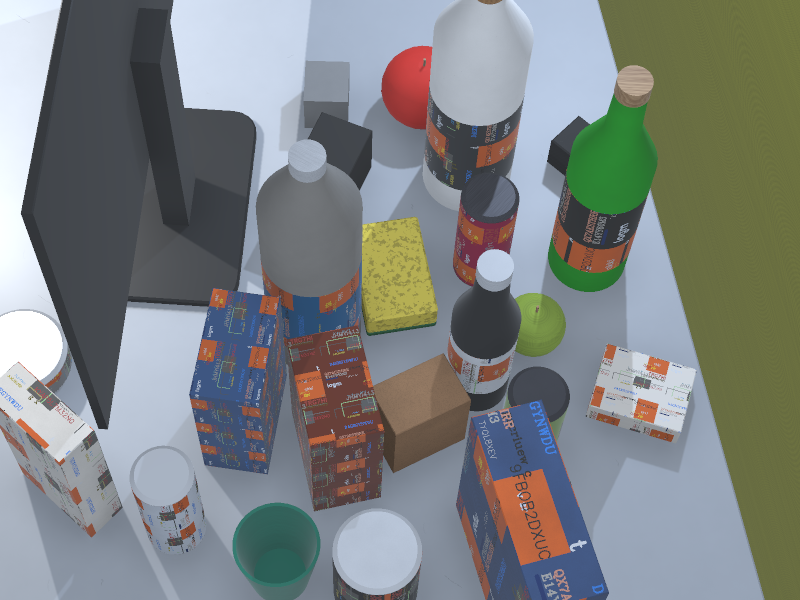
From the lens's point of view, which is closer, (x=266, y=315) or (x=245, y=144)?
(x=266, y=315)

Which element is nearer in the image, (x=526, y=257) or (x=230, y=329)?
(x=230, y=329)

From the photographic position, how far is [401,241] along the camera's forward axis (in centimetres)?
154.0

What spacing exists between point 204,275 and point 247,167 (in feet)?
0.417

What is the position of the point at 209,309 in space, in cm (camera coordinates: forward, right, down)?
(135.9, -16.1, 0.8)

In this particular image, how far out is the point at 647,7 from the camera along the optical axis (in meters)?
2.220

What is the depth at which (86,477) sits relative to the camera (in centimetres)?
133.4

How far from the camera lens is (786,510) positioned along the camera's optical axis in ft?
6.317

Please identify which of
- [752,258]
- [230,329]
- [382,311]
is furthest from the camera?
[752,258]

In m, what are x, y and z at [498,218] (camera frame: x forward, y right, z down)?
(1.441, 0.088, -0.073)

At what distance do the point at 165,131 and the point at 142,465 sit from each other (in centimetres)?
30.1

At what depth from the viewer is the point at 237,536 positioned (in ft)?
4.433

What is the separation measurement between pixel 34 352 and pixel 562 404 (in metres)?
0.487

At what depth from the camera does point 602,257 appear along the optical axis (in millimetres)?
1497

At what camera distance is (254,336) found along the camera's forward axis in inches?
53.10

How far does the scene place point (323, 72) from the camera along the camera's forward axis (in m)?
1.609

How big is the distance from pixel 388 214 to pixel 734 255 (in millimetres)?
582

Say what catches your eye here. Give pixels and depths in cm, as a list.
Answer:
- box (336, 417): 132.2 cm
